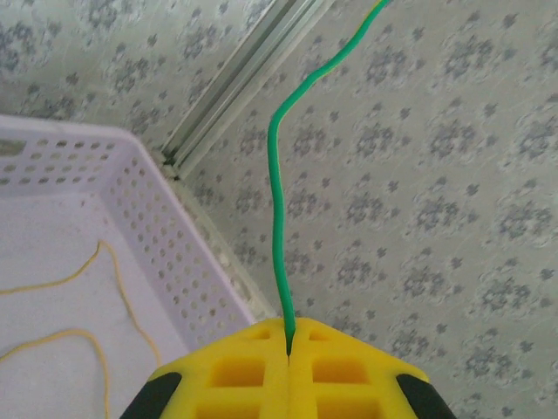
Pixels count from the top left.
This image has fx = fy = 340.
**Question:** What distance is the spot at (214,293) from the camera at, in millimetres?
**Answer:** 301

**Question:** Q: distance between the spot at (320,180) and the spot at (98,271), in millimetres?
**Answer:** 280

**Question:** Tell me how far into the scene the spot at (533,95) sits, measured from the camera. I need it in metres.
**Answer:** 0.341

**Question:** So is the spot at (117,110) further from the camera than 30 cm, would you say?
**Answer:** Yes.

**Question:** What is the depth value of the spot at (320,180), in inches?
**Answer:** 18.0

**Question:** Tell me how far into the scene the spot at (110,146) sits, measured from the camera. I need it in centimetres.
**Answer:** 32.0

